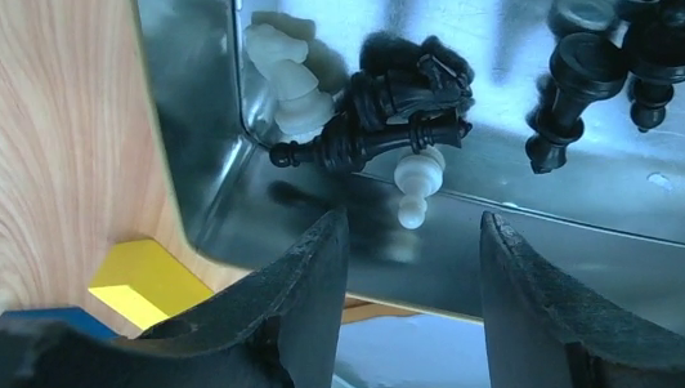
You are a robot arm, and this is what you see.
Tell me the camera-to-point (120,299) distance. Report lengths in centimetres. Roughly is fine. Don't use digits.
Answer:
twenty-seven centimetres
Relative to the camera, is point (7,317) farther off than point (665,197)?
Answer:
yes
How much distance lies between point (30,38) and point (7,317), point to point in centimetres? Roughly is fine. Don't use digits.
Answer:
twenty-five centimetres
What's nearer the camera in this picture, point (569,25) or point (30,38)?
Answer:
point (569,25)
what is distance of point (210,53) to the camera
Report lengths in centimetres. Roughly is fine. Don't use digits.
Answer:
fifteen centimetres
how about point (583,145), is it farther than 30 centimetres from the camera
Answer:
no
